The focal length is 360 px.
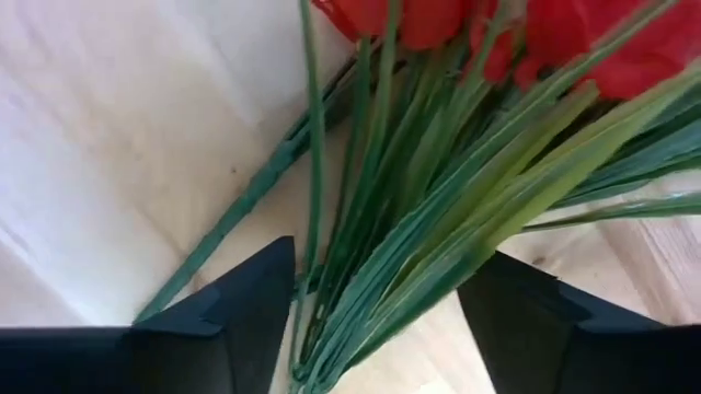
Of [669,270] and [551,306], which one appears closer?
[551,306]

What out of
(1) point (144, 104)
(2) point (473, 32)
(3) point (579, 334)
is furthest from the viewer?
(1) point (144, 104)

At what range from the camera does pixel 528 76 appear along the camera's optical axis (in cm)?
8.9

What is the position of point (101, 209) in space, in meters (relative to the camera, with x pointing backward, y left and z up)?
(-0.119, 0.084, -0.005)

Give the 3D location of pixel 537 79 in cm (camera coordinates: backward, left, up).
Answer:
(-8.8, -4.7, 2.9)

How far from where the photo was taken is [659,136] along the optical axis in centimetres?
9.8

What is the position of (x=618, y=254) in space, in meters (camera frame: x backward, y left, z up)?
(-0.126, -0.096, -0.022)

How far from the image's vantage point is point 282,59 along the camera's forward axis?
10.8cm

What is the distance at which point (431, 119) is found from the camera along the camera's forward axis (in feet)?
0.32

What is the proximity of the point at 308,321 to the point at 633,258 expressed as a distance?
0.12 metres

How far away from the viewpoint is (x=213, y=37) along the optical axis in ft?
0.35

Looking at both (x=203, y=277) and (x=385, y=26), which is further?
(x=203, y=277)

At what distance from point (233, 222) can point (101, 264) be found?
52 mm

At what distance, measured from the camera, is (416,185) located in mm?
97

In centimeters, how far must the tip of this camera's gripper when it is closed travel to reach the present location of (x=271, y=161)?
4.6

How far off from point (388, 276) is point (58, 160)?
0.11 meters

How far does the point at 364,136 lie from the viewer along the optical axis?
0.343 feet

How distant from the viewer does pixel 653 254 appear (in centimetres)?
12.6

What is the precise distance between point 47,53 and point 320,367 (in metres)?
0.13

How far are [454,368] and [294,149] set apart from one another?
0.10 m

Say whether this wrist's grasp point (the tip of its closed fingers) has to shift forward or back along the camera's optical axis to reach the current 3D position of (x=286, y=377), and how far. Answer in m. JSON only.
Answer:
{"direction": "forward", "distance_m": 0.025}

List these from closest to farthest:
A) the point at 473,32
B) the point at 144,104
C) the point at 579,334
the point at 579,334
the point at 473,32
the point at 144,104

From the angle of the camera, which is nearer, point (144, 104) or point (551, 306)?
point (551, 306)

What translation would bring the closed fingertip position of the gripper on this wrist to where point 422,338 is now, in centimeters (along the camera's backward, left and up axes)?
(-2.4, -1.7, -3.6)

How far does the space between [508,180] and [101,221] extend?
0.422 ft

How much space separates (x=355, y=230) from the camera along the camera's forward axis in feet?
0.34

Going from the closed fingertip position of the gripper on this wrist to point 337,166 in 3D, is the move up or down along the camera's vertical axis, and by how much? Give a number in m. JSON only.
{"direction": "up", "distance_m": 0.027}
